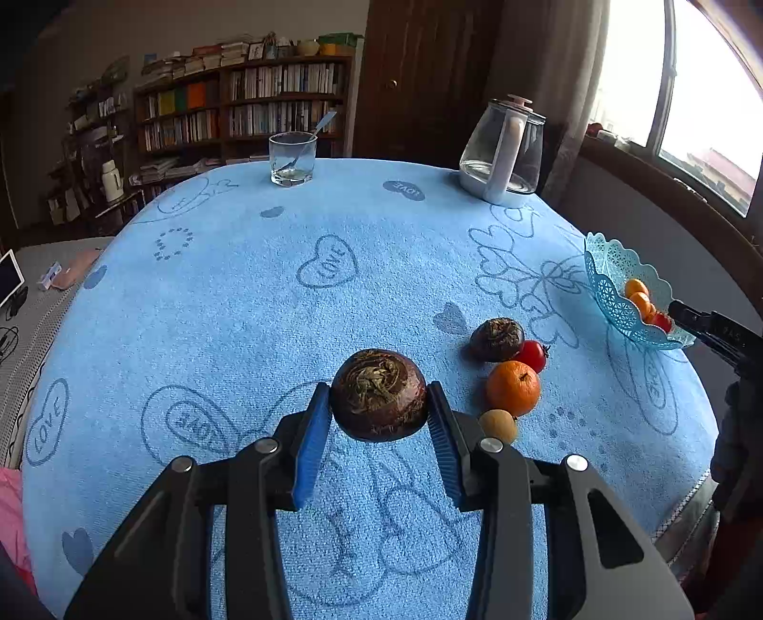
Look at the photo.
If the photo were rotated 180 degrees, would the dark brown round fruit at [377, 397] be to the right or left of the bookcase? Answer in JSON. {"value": "left"}
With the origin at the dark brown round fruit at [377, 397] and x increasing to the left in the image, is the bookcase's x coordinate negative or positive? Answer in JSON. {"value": "positive"}
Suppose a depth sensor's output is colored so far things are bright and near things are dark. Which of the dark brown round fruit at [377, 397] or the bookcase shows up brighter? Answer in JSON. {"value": "the bookcase"}
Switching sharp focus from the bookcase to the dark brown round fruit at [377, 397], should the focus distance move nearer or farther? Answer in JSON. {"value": "nearer"}
